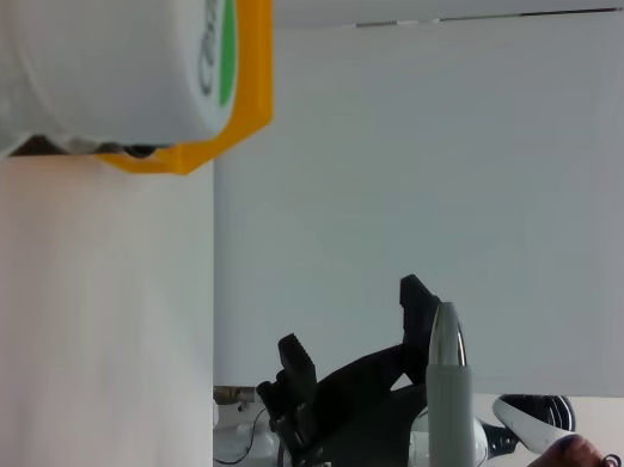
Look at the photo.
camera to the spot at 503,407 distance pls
2023 millimeters

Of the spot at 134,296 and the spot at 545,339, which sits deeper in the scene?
The spot at 545,339

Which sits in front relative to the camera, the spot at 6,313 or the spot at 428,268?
The spot at 6,313

